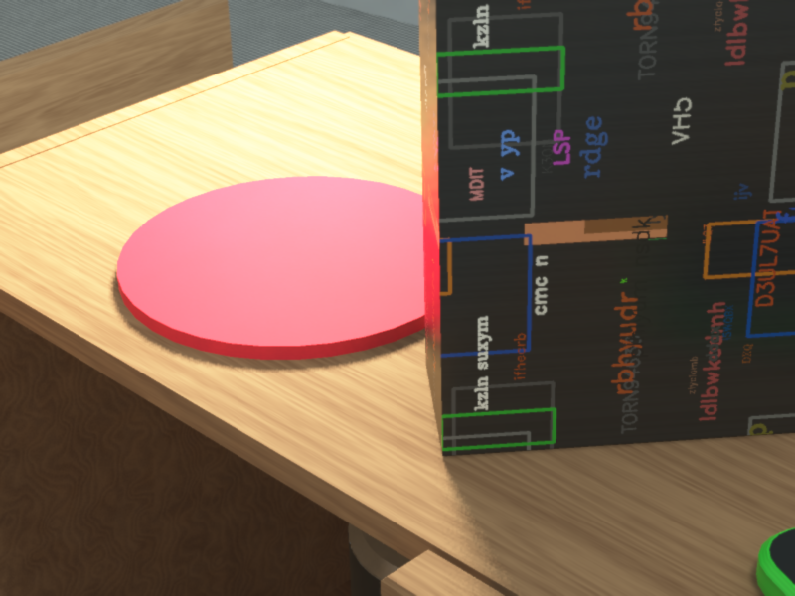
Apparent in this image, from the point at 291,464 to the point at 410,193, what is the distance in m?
0.13

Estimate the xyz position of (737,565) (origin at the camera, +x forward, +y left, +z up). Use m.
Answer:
(0.351, -0.069, -0.054)

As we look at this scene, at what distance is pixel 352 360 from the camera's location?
0.42m

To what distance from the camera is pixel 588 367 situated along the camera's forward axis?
37.8 cm

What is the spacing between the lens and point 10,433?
0.56 m

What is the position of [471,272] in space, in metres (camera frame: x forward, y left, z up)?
(0.364, -0.016, 0.005)

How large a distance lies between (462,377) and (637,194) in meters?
0.06

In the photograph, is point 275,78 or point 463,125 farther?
point 275,78

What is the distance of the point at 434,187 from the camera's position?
0.36 m

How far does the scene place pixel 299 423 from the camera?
1.314 feet

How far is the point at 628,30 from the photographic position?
34.0 centimetres

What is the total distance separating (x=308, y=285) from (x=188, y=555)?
9.00 inches

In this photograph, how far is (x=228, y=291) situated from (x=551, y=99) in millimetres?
132

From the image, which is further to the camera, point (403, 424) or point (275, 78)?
point (275, 78)

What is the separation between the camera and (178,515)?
0.64m

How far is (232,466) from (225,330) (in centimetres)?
22.5

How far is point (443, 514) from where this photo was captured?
36.9 cm

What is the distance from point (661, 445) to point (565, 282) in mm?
49

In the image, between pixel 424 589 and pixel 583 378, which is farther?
pixel 583 378

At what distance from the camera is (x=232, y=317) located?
0.44m

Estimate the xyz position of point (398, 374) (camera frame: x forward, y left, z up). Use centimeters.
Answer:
(41.8, 0.0, -1.9)

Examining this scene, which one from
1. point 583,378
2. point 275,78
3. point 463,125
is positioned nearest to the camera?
point 463,125

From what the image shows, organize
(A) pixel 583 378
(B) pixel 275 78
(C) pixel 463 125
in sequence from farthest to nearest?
(B) pixel 275 78
(A) pixel 583 378
(C) pixel 463 125
